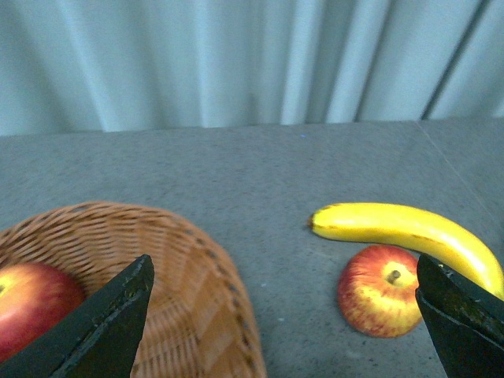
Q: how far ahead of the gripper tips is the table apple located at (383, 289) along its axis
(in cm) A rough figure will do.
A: 9
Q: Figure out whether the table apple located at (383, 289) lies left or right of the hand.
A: right
